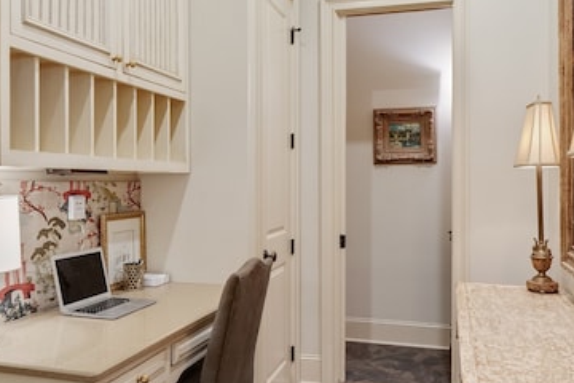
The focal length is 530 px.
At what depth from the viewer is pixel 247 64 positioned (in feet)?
8.16

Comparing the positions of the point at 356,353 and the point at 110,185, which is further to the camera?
the point at 356,353

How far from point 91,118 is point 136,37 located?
44cm

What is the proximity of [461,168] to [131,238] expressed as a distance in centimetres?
184

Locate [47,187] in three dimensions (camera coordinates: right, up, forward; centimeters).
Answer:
(-93, 2, 208)

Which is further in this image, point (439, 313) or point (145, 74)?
point (439, 313)

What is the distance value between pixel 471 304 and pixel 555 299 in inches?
15.6

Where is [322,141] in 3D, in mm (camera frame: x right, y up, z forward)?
(220, 308, 3246)

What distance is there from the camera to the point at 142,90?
2.29 metres

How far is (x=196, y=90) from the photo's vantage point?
8.43 feet

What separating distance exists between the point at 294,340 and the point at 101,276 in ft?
4.64

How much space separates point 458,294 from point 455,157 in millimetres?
923

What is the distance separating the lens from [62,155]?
1.77 m

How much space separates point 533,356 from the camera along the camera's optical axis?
5.15 ft

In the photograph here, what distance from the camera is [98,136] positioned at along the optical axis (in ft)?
6.73

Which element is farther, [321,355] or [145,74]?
[321,355]

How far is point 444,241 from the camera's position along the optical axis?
13.3 feet

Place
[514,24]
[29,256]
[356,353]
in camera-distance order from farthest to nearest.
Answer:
[356,353] > [514,24] > [29,256]

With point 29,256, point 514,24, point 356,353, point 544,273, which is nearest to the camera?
point 29,256

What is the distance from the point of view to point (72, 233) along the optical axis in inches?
87.6

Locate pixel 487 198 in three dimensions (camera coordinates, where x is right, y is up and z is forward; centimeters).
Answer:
(113, -4, 300)

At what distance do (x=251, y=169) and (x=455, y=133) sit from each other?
127 centimetres

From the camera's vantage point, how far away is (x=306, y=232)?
3.32m
